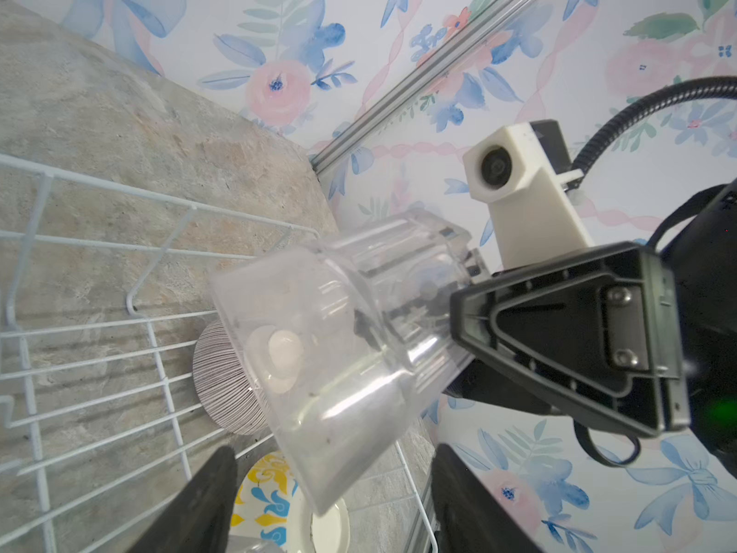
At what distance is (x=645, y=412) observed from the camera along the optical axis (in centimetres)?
12.6

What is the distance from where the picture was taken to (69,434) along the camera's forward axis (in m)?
0.18

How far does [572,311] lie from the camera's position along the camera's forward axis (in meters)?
0.13

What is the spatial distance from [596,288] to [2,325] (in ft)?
1.10

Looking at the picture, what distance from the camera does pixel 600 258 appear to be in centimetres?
12.9

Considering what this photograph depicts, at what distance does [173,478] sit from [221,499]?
0.22 m

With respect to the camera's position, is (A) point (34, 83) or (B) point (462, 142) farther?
(B) point (462, 142)

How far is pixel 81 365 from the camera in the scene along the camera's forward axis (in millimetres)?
197

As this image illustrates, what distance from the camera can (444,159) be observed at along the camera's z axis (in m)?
0.70

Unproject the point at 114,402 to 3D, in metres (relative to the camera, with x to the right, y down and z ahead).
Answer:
(-0.194, 0.090, 0.213)

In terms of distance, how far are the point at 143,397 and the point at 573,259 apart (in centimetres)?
29.8

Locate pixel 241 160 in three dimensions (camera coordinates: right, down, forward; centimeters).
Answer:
(-21.1, -17.8, 49.1)

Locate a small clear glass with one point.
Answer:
(331, 344)

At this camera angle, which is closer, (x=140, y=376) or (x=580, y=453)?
(x=140, y=376)

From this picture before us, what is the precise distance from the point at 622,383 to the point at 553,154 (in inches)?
4.41

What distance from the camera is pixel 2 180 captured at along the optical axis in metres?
0.21

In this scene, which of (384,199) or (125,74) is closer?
(125,74)

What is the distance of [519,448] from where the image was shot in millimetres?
677
